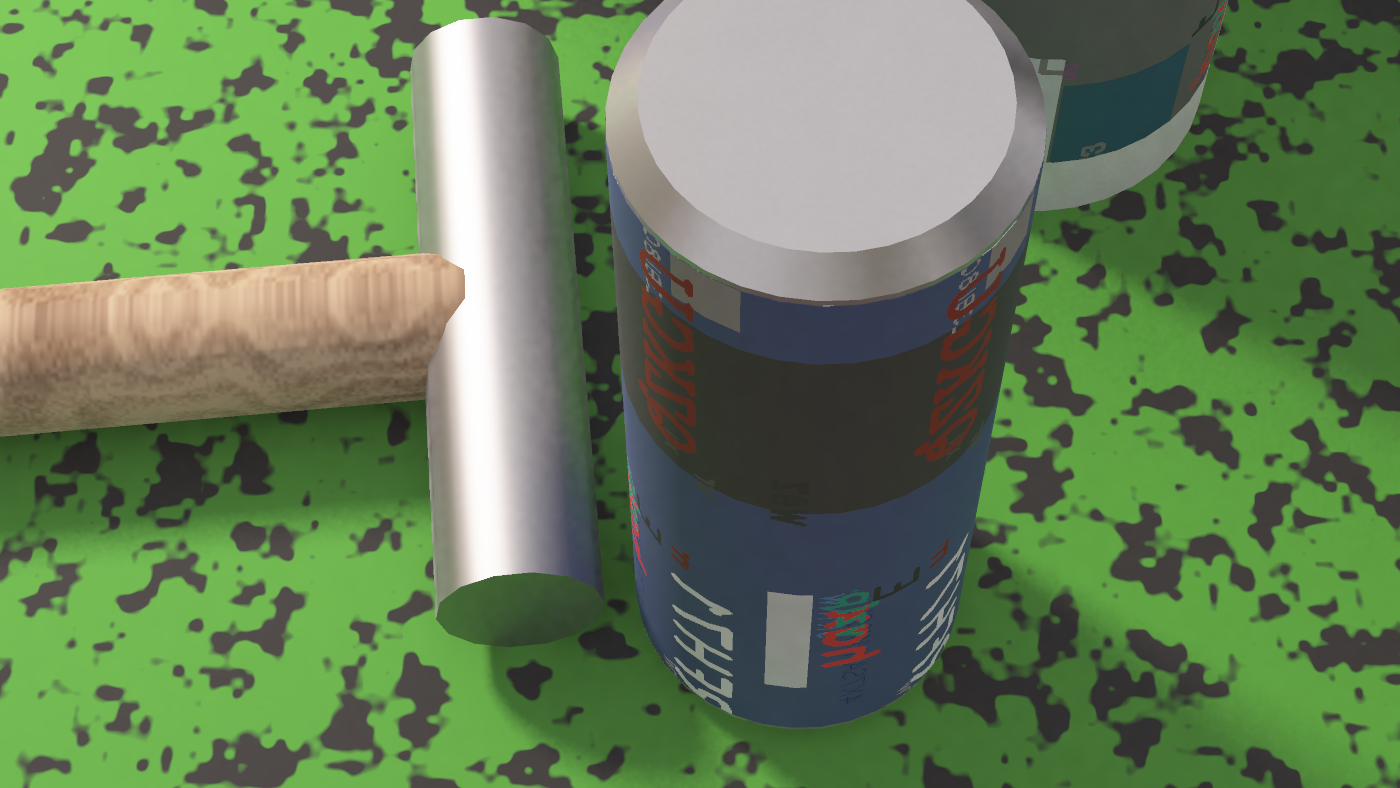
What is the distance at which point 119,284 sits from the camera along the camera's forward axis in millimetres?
411

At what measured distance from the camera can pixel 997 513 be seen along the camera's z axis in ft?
1.360

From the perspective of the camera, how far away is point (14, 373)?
40.4cm

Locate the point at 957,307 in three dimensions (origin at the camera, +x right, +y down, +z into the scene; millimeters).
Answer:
(31, -10, 292)

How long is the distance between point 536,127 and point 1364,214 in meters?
0.150

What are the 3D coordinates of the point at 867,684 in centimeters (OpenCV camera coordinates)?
(2.6, 4.5, 38.0)

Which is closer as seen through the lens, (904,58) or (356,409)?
(904,58)

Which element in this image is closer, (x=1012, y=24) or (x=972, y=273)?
(x=972, y=273)

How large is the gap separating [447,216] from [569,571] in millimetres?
70

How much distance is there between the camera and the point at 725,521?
1.100ft

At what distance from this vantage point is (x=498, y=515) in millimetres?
385

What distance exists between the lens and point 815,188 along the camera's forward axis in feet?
0.936

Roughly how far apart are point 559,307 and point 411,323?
0.081ft

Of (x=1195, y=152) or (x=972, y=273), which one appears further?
(x=1195, y=152)

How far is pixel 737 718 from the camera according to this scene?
396 mm

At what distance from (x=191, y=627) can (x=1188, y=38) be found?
0.636 feet

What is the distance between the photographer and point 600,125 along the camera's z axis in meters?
0.456
